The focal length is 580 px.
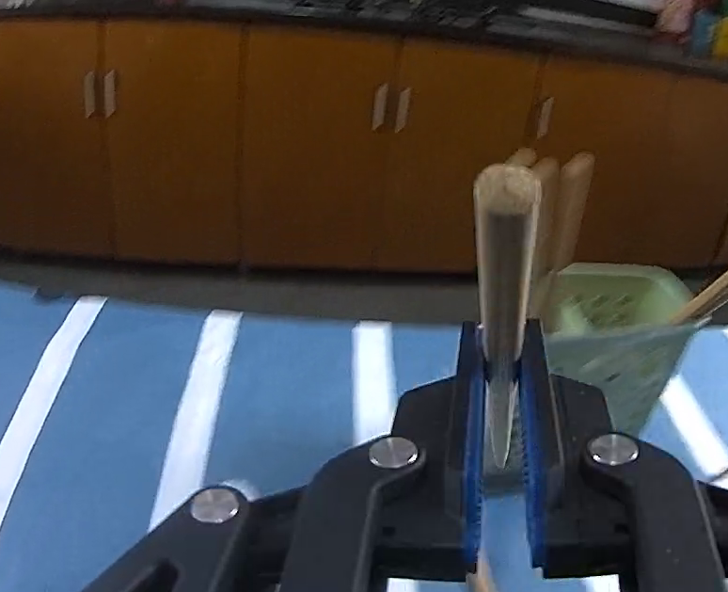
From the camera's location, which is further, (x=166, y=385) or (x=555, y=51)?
(x=555, y=51)

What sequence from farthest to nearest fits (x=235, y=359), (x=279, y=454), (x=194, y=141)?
(x=194, y=141) > (x=235, y=359) > (x=279, y=454)

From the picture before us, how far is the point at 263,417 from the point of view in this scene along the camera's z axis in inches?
16.39

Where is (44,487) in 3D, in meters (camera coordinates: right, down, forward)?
(-0.221, 0.134, 0.333)

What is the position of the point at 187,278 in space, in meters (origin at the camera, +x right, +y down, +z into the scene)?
(-0.512, -0.037, 1.619)

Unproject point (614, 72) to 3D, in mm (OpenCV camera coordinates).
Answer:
(655, -589, 1347)

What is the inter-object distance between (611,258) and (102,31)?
1.602 metres

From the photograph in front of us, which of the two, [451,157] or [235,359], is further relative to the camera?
[451,157]

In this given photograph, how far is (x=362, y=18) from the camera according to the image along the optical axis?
4.092ft

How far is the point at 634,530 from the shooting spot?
0.203 ft

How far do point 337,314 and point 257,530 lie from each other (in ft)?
4.843

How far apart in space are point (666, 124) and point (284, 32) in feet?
3.575

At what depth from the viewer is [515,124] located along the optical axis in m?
1.420

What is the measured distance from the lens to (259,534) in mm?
74

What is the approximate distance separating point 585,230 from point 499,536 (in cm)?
144.7

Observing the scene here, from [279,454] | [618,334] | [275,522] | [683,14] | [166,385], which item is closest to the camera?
[275,522]

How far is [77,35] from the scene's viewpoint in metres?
1.210

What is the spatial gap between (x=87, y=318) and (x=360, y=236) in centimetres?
115.0

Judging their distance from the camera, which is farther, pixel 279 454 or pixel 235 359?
pixel 235 359

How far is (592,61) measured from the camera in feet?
4.360

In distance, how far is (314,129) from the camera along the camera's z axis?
4.586 ft

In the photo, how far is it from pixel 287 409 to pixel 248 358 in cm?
6.4

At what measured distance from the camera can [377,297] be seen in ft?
5.338
